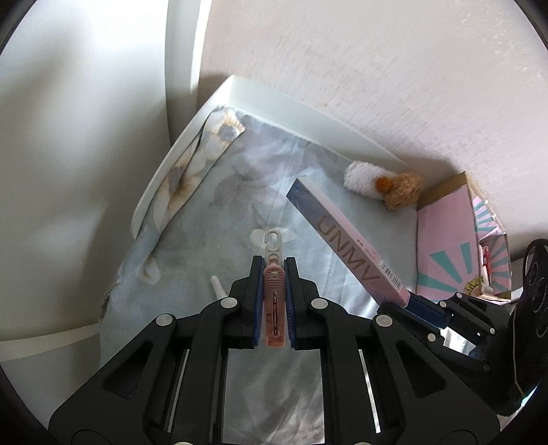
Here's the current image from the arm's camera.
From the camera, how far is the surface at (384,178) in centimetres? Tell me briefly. 24.0 cm from the camera.
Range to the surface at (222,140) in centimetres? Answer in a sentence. I'd estimate 22.0 cm.
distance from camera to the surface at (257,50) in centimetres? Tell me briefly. Depth: 17.4 cm.
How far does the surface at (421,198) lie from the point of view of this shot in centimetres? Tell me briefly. Looks like 27.5 cm.
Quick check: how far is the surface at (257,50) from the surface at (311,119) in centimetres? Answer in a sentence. That's roughly 10.6 cm.
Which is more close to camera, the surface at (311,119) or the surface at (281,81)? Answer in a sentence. The surface at (281,81) is closer.
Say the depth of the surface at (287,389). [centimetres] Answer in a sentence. The depth is 14.8 cm.
